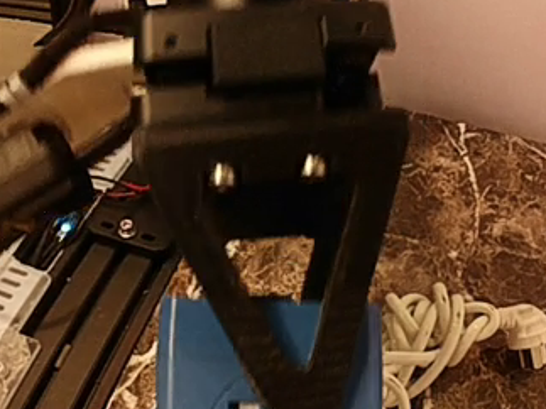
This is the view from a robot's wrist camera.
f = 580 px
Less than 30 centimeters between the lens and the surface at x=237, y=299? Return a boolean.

true

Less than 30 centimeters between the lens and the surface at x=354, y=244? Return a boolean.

true

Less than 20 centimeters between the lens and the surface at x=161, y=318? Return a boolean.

true

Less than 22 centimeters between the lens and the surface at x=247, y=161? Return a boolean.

true

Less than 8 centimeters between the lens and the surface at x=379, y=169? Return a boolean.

false

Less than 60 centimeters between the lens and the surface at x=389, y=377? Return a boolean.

true

